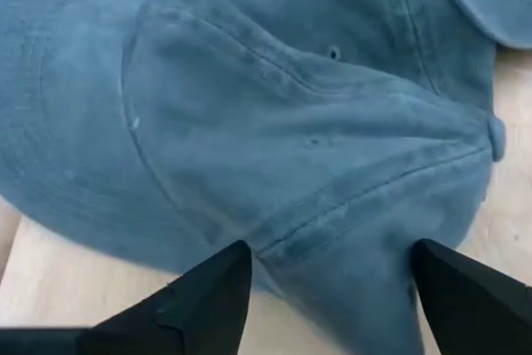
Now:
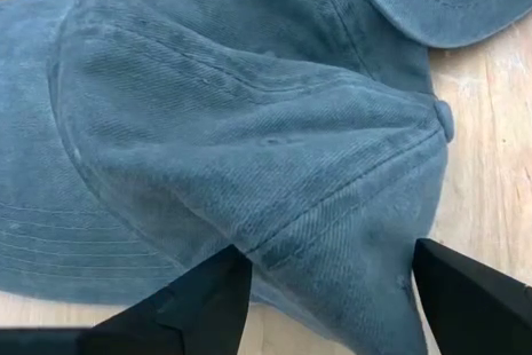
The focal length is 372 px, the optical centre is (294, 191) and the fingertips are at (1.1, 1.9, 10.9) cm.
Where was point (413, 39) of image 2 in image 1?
[492, 39]
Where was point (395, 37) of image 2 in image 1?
[466, 41]
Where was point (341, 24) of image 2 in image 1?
[411, 26]
